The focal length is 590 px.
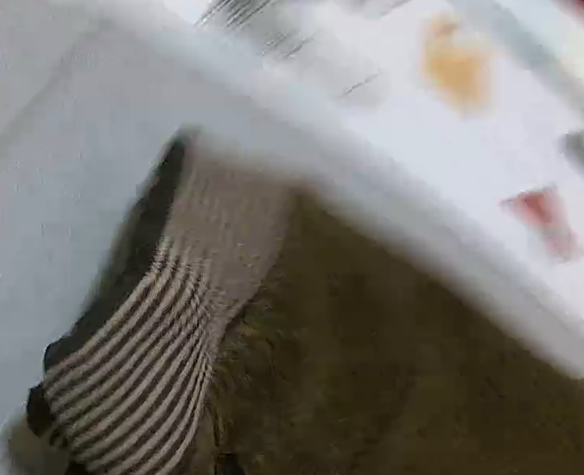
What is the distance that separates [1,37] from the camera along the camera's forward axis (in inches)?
9.95

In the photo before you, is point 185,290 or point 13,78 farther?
point 13,78

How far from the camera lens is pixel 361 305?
0.209m

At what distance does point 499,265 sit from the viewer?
1.153 ft

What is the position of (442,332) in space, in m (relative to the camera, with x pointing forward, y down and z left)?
(0.233, 0.036, -0.062)

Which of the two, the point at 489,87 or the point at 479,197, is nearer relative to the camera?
the point at 479,197

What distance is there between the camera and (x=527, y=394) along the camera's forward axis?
25.2 cm

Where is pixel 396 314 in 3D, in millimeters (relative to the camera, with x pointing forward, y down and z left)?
(220, 28, -40)

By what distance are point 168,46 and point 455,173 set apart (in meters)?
0.193

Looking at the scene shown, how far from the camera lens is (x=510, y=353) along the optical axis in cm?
25.3

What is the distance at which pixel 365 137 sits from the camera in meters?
0.342

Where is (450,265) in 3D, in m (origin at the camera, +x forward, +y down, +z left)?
(0.325, 0.013, -0.089)

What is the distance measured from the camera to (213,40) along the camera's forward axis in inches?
12.71

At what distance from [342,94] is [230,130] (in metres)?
0.095

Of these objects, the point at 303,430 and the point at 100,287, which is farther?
the point at 100,287

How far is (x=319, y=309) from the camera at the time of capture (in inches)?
7.58

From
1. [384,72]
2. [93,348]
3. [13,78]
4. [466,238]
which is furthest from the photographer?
[384,72]

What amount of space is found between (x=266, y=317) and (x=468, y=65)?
37.3 cm

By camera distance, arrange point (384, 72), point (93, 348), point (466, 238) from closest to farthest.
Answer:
point (93, 348) → point (466, 238) → point (384, 72)

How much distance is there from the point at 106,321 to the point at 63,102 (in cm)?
15.8

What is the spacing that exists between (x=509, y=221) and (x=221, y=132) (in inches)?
8.17

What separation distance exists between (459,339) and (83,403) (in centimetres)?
16.5

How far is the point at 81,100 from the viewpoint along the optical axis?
0.838 feet
